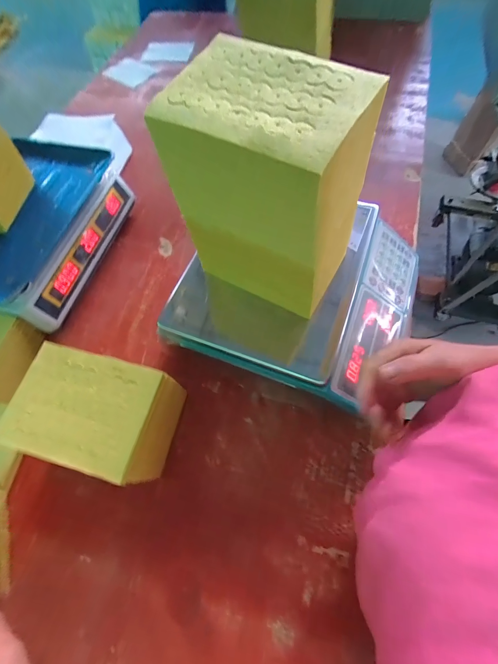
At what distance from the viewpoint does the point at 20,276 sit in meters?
0.447

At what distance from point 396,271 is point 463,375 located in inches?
8.98

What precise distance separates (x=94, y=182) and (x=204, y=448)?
463 millimetres

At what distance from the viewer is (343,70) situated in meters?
0.234

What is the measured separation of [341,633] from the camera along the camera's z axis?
0.333 metres

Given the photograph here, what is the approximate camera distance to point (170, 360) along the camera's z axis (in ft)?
1.524

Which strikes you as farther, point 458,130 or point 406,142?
point 458,130

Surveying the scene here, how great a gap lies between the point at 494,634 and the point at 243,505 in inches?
11.16

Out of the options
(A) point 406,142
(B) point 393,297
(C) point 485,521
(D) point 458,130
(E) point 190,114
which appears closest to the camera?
(C) point 485,521

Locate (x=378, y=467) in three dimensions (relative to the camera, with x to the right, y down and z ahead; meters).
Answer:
(0.130, 0.136, 0.307)

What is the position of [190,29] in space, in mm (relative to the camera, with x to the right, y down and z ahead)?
(-177, -913, 922)

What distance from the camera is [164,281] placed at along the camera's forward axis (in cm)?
53.8

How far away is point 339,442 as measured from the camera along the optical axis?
0.414m

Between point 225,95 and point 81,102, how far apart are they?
780 mm

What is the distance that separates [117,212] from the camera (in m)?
0.563

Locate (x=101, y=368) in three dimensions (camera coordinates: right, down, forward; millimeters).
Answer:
(-172, 42, 357)

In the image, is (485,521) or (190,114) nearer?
(485,521)

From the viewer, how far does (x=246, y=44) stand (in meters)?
0.257

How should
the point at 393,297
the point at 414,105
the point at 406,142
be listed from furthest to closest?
the point at 414,105, the point at 406,142, the point at 393,297

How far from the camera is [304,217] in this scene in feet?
0.834

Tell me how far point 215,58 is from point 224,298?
254 millimetres

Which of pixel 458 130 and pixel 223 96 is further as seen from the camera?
pixel 458 130

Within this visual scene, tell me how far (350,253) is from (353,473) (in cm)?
29.6
